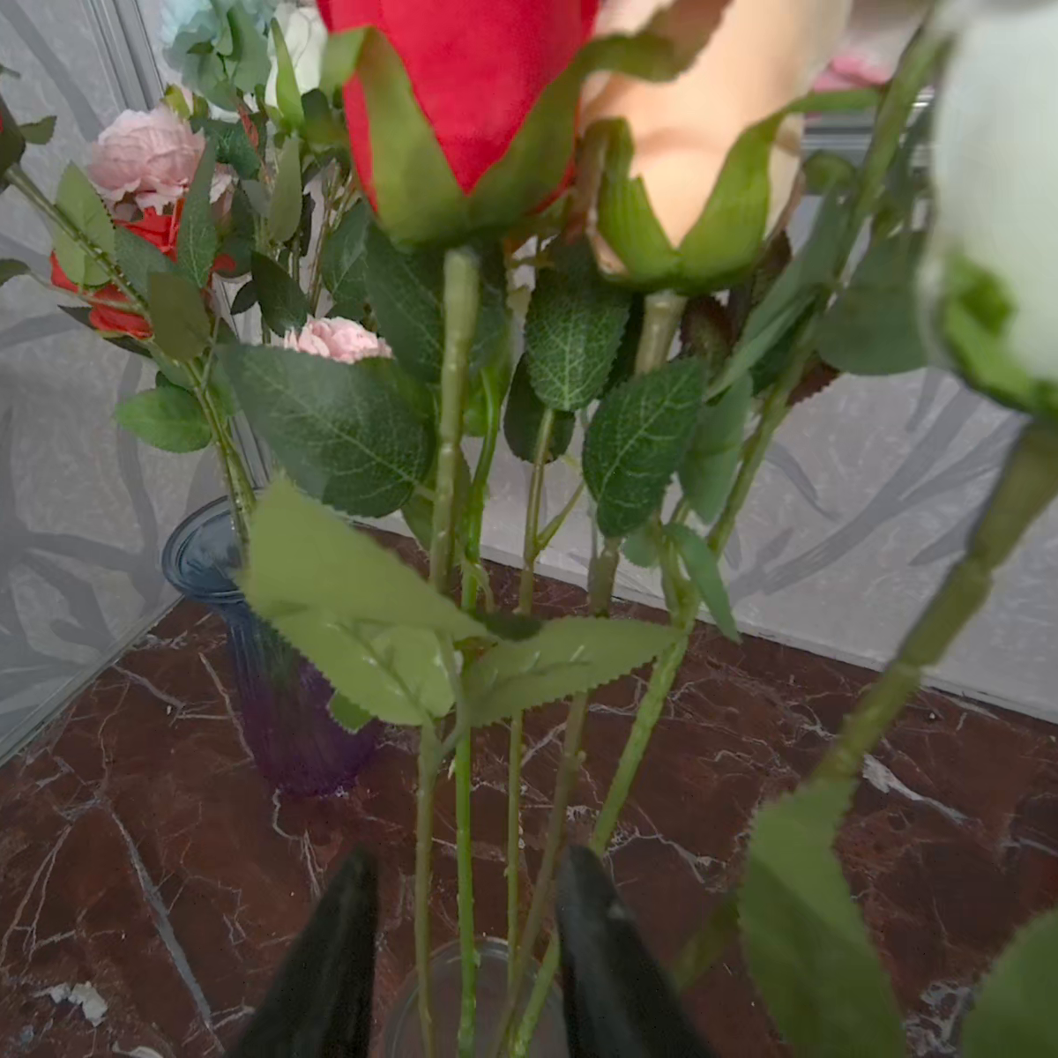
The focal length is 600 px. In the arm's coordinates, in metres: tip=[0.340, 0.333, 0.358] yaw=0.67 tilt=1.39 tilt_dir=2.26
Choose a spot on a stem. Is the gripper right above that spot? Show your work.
Stem: pixel (662, 310)
Going straight down, the gripper lands: below the picture
Error right in the picture ≈ 0.048 m
Error up in the picture ≈ 0.078 m
Picture right, in the arm's axes = (cos(yaw), sin(yaw)) = (cos(0.67), sin(0.67)) = (0.784, 0.621)
Picture up, in the arm's axes = (-sin(yaw), cos(yaw)) = (-0.621, 0.784)
Move = error right * picture right + error up * picture up = 0.048 * (0.784, 0.621) + 0.078 * (-0.621, 0.784) = (-0.011, 0.091) m
Target = tip + move = (0.340, 0.333) + (-0.011, 0.091) = (0.329, 0.424) m
Length of the move = sqrt((-0.011)^2 + 0.091^2) = 0.092 m
Lined up (within 0.02 m)? 0.092 >= 0.02, so no
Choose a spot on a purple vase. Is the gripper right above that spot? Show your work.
Purple vase: pixel (309, 758)
Going straight down, the gripper lands: below the picture
Error right in the picture ≈ -0.145 m
Error up in the picture ≈ 0.222 m
Picture right, in the arm's axes = (cos(yaw), sin(yaw)) = (cos(0.67), sin(0.67)) = (0.784, 0.621)
Picture up, in the arm's axes = (-sin(yaw), cos(yaw)) = (-0.621, 0.784)
Move = error right * picture right + error up * picture up = -0.145 * (0.784, 0.621) + 0.222 * (-0.621, 0.784) = (-0.252, 0.084) m
Target = tip + move = (0.340, 0.333) + (-0.252, 0.084) = (0.088, 0.417) m
Length of the move = sqrt((-0.252)^2 + 0.084^2) = 0.266 m
Lined up (within 0.02 m)? 0.266 >= 0.02, so no
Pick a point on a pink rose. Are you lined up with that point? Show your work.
Pink rose: pixel (145, 156)
Going straight down, the gripper lands: below the picture
Error right in the picture ≈ -0.164 m
Error up in the picture ≈ 0.334 m
Picture right, in the arm's axes = (cos(yaw), sin(yaw)) = (cos(0.67), sin(0.67)) = (0.784, 0.621)
Picture up, in the arm's axes = (-sin(yaw), cos(yaw)) = (-0.621, 0.784)
Move = error right * picture right + error up * picture up = -0.164 * (0.784, 0.621) + 0.334 * (-0.621, 0.784) = (-0.336, 0.160) m
Target = tip + move = (0.340, 0.333) + (-0.336, 0.160) = (0.004, 0.493) m
Length of the move = sqrt((-0.336)^2 + 0.160^2) = 0.372 m
Lined up (within 0.02 m)? 0.372 >= 0.02, so no
